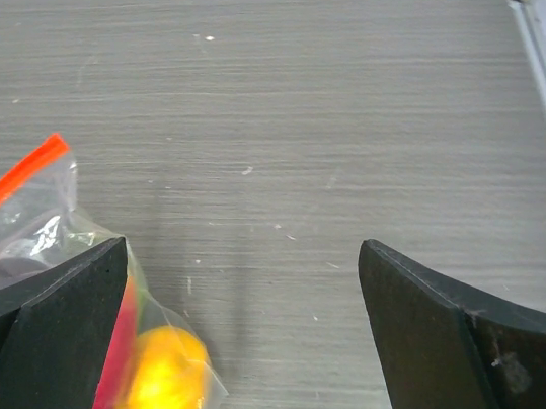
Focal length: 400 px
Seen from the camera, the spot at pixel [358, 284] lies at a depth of 15 inches.
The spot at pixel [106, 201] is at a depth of 16 inches.
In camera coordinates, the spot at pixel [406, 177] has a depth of 17 inches.
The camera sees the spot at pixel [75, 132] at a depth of 18 inches.
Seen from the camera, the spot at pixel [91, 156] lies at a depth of 17 inches.
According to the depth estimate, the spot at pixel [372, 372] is 14 inches from the camera.
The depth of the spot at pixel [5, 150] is 18 inches.
